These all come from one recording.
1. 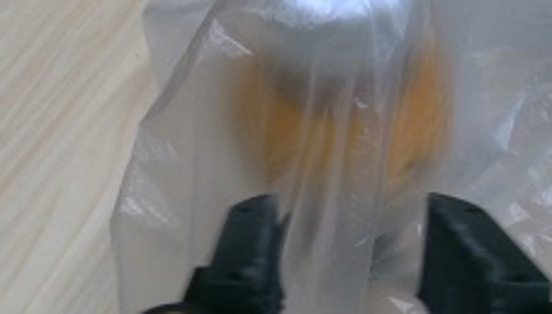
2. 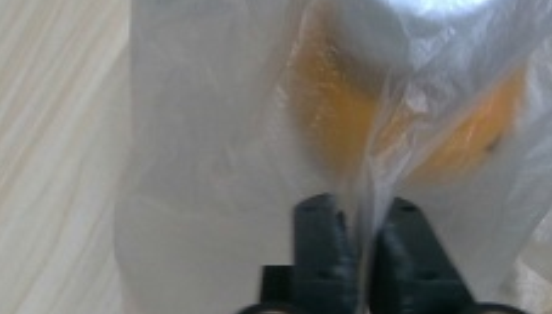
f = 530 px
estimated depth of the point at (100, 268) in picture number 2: 24.7 cm
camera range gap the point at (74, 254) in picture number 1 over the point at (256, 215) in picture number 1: 16.4 cm
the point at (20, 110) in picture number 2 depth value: 28.2 cm
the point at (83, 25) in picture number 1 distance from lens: 33.1 cm
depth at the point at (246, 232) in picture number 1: 8.6 cm
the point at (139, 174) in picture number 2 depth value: 24.8 cm
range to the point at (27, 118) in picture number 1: 30.0 cm
